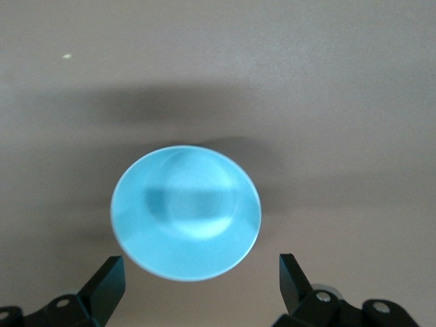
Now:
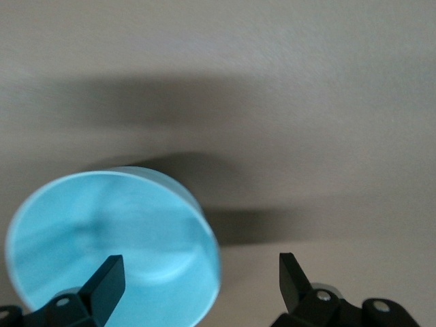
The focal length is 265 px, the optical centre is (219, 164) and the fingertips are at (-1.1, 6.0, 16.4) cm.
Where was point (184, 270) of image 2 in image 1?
[226, 228]
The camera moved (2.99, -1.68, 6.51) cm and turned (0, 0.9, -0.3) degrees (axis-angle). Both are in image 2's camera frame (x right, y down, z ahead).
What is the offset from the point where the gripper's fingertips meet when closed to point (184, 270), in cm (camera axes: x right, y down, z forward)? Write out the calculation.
Match in image 1: (226, 228)
Lens distortion: small
Corrected for the turn = (226, 228) rotated by (0, -0.9, 0.3) degrees = (222, 228)
Parallax in y = 228 - 270 = -42 px
Pixels from centre = 228 - 164 = 64 px
Depth = (focal length × move down - pixels from centre × move ahead) / parallax = (265 × (-1.68) - 64 × 6.51) / (-42) = (-445.2 - 416.64) / (-42) = -861.84 / (-42) = 20.5 cm
Right of the camera = (x - centre x) × depth / focal length = (184 - 219) × 20.5 / 265 = -2.7 cm
Down from the camera = (y - centre y) × depth / focal length = (270 - 164) × 20.5 / 265 = 8.2 cm
From the fingertips = (right, down, depth) - fingertips = (-2.7, 8.2, 20.5) - (-1.1, 6.0, 16.4) = (-1.6, 2.2, 4.1) cm
Between the fingers? no
